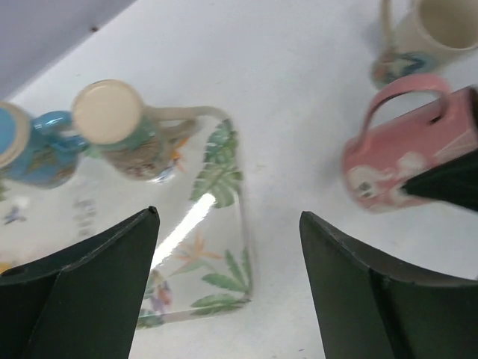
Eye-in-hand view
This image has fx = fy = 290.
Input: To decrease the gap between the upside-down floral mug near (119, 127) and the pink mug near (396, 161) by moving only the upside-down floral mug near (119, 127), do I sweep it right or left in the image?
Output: right
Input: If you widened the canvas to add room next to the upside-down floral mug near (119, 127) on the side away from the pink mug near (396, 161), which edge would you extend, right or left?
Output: left
